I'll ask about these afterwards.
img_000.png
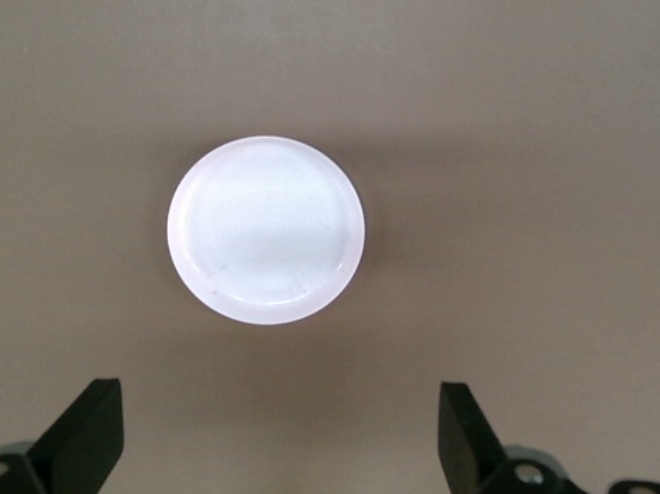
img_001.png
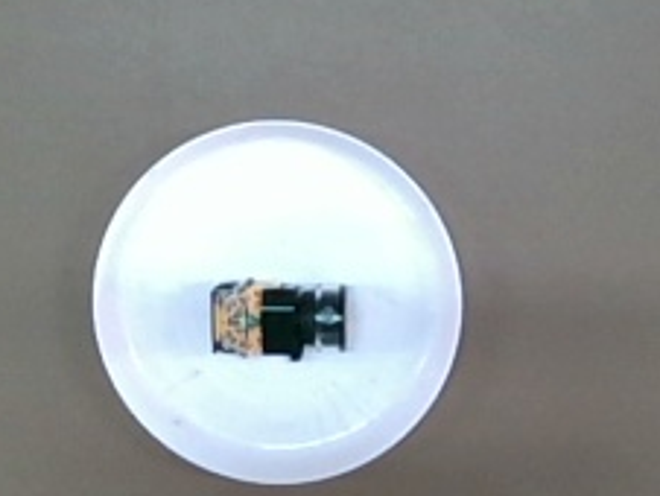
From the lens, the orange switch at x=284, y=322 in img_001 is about 56.0 cm away.
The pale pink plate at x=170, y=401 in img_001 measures 18.6 cm across.
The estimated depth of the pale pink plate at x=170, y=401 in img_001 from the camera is 59.3 cm.
